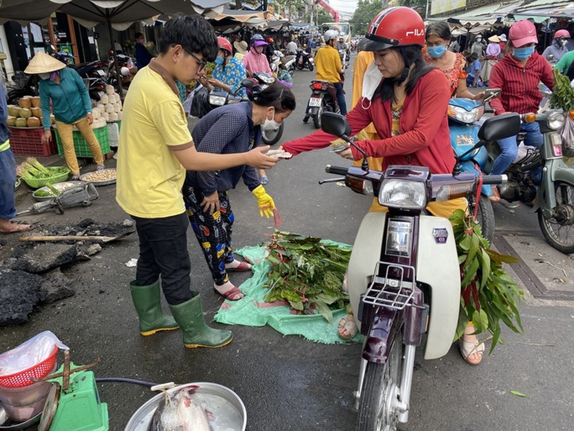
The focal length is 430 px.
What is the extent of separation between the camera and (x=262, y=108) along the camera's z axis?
9.64ft

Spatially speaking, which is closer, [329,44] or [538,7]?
[329,44]

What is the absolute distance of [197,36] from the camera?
7.11ft

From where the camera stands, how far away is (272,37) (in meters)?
31.2

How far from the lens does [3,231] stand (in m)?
4.60

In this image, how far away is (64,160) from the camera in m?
7.03

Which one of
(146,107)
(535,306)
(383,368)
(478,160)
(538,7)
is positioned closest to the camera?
(383,368)

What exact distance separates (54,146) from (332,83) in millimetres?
5402

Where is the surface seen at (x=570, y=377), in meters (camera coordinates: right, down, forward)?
(1.74, 1.00, 2.66)

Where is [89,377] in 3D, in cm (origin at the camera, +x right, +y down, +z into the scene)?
(-99, 81, 216)

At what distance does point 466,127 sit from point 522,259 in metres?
1.34

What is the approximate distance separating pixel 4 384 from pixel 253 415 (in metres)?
1.25

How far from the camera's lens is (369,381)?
70.7 inches

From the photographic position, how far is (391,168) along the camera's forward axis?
211 cm

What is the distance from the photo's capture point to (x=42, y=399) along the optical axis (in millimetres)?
2207

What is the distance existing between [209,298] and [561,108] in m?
3.70

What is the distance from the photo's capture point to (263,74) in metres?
6.24

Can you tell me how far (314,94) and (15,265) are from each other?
6.79 m

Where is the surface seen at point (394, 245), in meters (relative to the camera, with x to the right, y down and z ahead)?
(0.51, 0.14, 2.06)

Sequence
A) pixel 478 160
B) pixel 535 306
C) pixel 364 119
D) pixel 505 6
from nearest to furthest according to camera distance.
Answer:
pixel 364 119 → pixel 535 306 → pixel 478 160 → pixel 505 6

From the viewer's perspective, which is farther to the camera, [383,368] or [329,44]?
[329,44]

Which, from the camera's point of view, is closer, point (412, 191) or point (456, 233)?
point (412, 191)

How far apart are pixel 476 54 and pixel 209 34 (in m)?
16.9
